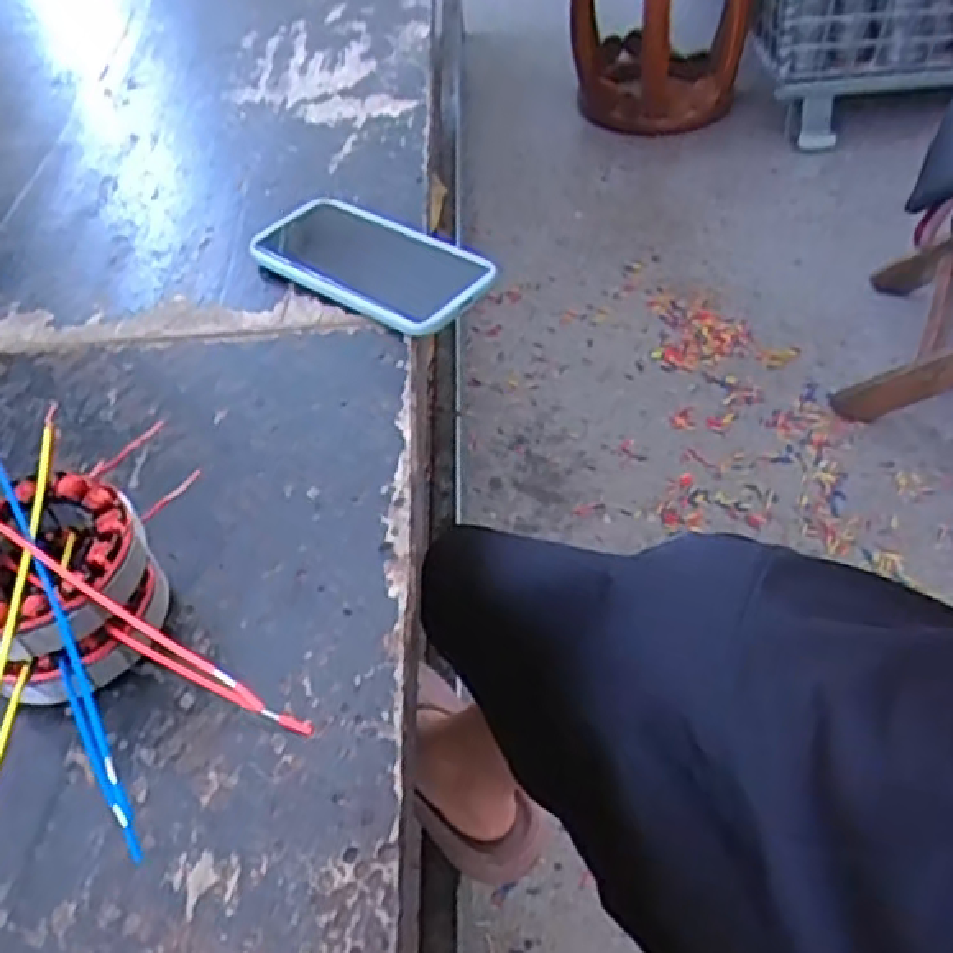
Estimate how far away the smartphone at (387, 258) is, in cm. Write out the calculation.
Opposite edges: (270, 225), (465, 308)
Physical size across the line of sight: about 14.3 cm
Size in pixels = sqrt((465 - 270)^2 + (308 - 225)^2) = 212 px
Focal length: about 920 px
Distance = focal length * physical size / size in pixels = 920 * 14.3 / 212 = 62.1 cm
